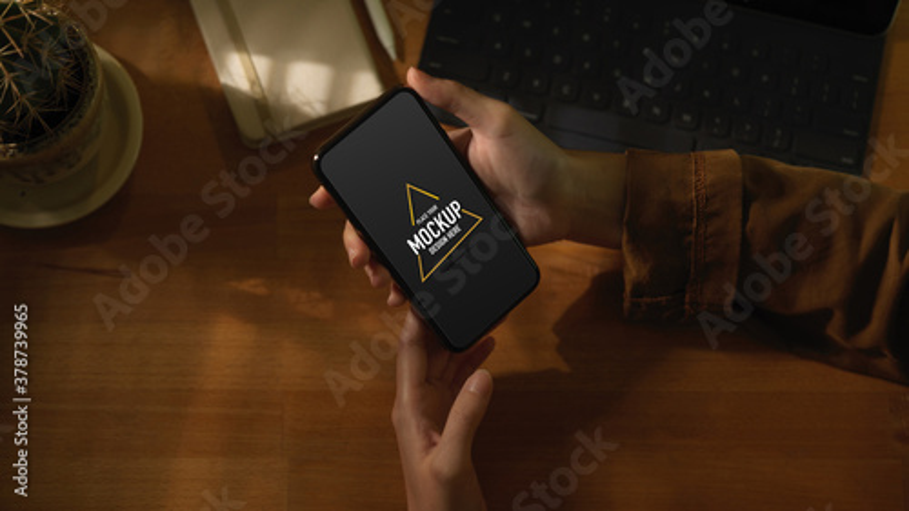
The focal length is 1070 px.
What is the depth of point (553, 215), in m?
0.682
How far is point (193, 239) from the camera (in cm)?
67.8
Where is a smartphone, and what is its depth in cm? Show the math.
Position in the image: (426, 217)
Edges: (357, 117), (497, 322)
Size in the image = sqrt((497 - 357)^2 + (322 - 117)^2) = 248 px
Physical size ≈ 14.9 cm
Depth = focal length * physical size / size in the image = 1070 * 14.9 / 248 = 64.3 cm
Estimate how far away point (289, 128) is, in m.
0.675
